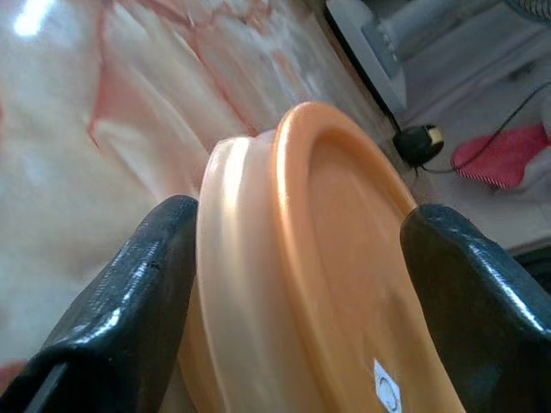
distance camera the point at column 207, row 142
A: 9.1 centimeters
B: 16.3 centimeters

B

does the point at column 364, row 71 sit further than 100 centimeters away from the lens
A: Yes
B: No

B

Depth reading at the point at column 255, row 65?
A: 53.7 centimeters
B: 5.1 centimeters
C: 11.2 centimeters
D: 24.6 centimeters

D

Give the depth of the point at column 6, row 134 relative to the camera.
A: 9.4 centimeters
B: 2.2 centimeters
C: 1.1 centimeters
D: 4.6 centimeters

A

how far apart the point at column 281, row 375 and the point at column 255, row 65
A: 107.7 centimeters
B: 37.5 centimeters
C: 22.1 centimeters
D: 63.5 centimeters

C

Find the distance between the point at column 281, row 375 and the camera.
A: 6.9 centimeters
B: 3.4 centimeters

A

